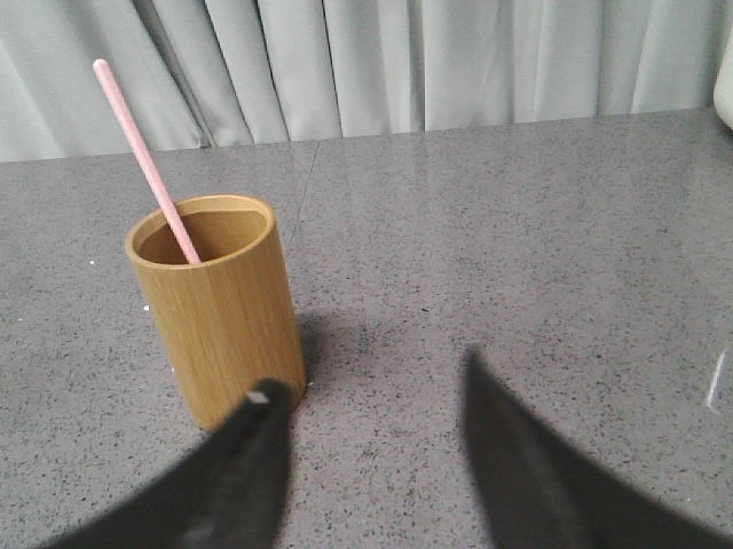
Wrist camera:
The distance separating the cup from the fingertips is 7.8 inches.
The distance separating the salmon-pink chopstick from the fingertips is 11.0 inches.
